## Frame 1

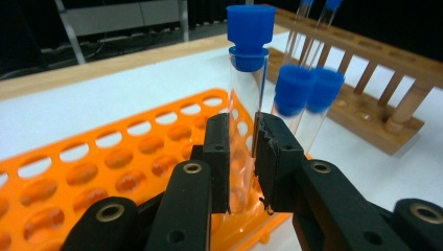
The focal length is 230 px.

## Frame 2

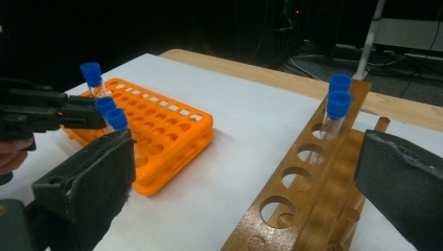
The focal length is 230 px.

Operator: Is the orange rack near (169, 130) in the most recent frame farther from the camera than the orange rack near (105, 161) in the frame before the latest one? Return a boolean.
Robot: True
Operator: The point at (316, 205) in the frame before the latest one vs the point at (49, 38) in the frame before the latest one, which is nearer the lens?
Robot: The point at (316, 205) in the frame before the latest one.
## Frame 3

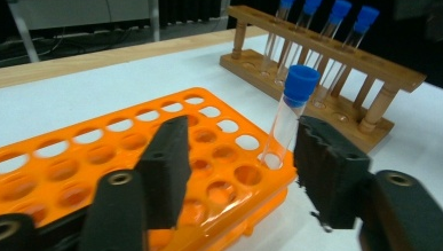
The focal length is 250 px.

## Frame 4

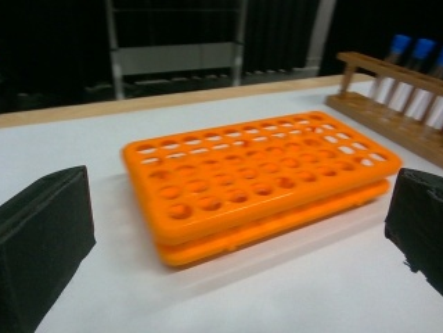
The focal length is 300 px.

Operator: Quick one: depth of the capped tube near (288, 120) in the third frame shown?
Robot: 143 millimeters.
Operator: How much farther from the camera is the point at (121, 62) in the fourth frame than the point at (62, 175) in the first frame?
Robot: 1523 millimeters.
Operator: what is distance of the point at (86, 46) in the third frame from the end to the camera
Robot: 1044 millimeters.
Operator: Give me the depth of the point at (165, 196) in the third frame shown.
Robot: 77 millimeters.
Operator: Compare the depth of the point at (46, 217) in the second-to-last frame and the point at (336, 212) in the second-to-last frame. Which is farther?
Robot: The point at (46, 217) in the second-to-last frame.
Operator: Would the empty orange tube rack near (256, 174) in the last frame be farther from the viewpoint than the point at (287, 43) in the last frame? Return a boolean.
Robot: False
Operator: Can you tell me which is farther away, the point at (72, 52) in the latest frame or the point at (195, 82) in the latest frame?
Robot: The point at (195, 82) in the latest frame.
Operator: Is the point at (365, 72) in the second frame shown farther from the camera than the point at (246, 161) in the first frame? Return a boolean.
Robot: True
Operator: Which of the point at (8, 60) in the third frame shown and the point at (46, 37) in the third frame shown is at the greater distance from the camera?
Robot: The point at (46, 37) in the third frame shown.
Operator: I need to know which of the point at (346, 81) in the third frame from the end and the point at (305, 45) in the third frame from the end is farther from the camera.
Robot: The point at (305, 45) in the third frame from the end.
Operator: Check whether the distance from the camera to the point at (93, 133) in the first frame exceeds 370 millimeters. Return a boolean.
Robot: False
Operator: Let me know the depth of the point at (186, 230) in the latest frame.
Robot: 201 millimeters.
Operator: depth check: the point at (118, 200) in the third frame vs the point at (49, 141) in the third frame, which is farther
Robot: The point at (49, 141) in the third frame.
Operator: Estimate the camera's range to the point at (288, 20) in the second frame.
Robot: 1793 millimeters.
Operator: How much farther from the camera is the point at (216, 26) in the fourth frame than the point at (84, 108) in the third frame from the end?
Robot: 1931 millimeters.
